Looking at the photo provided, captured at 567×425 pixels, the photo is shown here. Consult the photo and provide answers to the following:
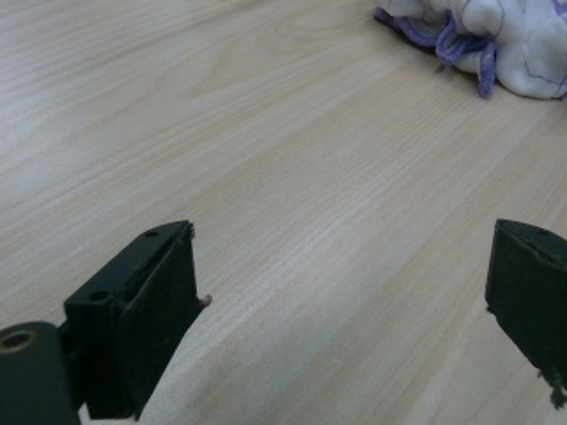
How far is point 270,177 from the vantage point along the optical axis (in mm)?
169

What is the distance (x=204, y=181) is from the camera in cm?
16.7

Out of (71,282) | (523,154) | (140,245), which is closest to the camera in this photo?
(140,245)

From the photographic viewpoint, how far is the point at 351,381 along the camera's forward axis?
122 mm

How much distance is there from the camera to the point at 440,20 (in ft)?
0.723

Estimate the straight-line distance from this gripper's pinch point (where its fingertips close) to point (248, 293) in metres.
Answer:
0.045

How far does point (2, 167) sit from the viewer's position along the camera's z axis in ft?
0.543

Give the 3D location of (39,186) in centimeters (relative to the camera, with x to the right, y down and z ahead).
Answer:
(-9.7, -1.0, 16.1)

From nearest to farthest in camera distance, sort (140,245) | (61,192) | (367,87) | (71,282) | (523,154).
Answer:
(140,245)
(71,282)
(61,192)
(523,154)
(367,87)

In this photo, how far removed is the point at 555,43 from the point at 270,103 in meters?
0.157

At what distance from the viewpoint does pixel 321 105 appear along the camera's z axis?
0.199m

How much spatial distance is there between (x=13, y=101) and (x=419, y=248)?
0.196 metres

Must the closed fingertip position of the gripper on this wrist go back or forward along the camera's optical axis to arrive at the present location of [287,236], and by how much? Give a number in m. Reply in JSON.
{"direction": "forward", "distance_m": 0.040}

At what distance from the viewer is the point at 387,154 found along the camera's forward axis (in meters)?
0.180

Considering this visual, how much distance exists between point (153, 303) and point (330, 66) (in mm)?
183

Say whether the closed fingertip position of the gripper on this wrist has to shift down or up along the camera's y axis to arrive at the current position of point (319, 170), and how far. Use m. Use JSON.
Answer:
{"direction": "up", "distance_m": 0.026}

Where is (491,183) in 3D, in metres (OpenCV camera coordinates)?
(0.098, -0.014, 0.174)

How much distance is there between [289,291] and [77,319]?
0.275ft

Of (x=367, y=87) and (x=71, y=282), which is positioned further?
(x=367, y=87)

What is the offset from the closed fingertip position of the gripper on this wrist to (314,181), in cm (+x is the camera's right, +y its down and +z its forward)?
(-0.4, -2.1, 5.7)

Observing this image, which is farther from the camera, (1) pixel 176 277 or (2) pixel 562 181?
(2) pixel 562 181

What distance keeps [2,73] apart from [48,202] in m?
0.090

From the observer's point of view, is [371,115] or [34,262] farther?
[371,115]

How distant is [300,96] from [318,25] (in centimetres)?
7.1

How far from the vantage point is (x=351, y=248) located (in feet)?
0.494

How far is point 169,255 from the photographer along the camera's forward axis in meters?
0.081

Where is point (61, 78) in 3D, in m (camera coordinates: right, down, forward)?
(-0.110, -0.067, 0.199)
